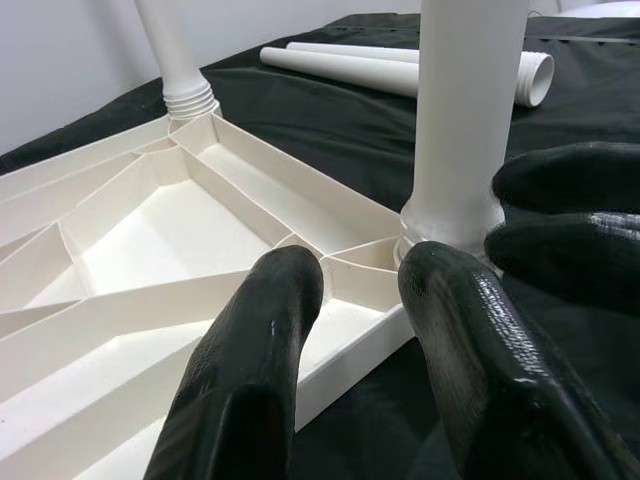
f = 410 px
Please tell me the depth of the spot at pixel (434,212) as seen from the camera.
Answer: 0.158 m
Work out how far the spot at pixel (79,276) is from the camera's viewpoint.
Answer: 0.255 m
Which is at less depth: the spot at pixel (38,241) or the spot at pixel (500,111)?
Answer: The spot at pixel (500,111)
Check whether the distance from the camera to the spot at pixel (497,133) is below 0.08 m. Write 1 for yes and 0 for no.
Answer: 0
